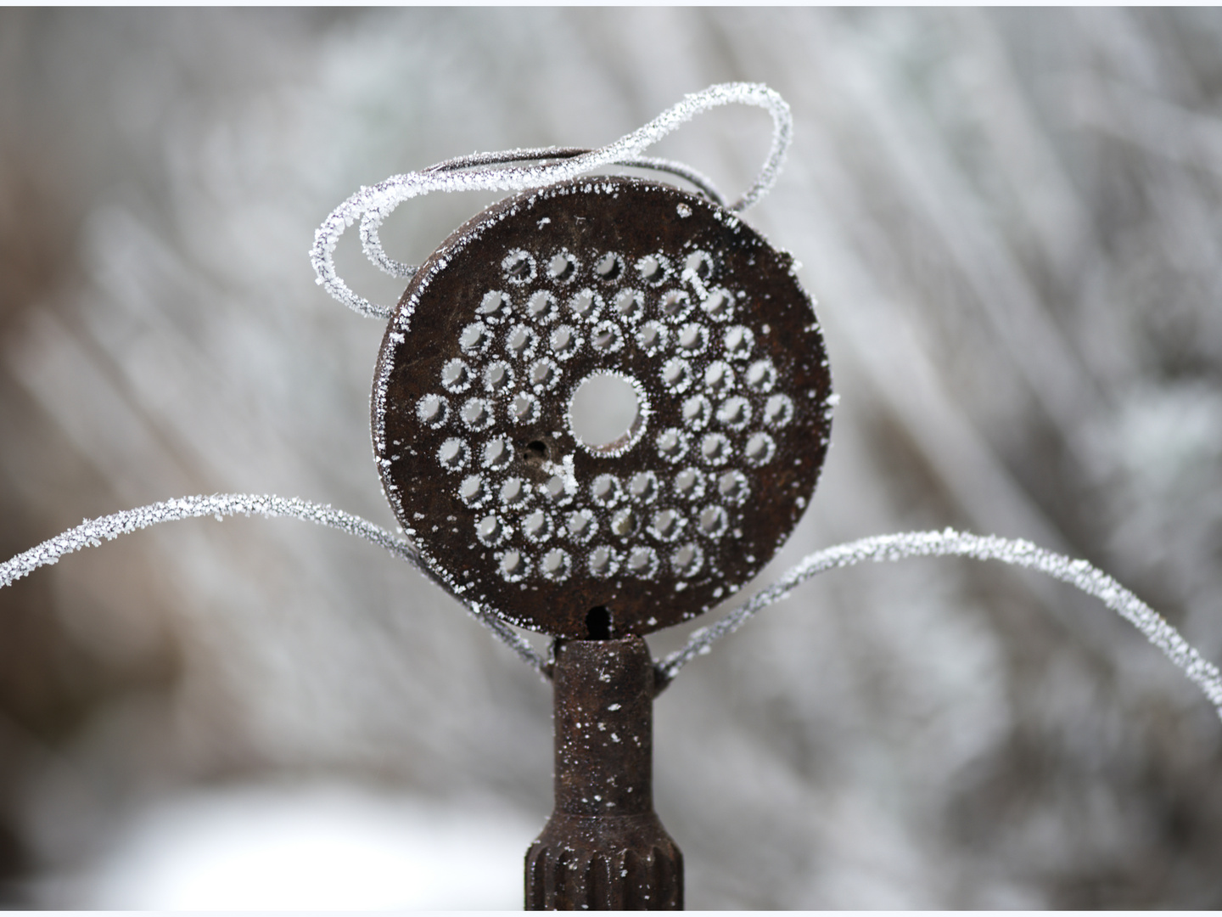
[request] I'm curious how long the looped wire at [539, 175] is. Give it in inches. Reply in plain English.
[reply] The true length of the looped wire at [539, 175], not its pixel size, is 2.6 in.
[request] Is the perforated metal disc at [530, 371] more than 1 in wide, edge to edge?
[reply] Yes.
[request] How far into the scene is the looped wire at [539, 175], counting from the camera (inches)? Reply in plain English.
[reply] The camera sees the looped wire at [539, 175] at a depth of 8.1 in.
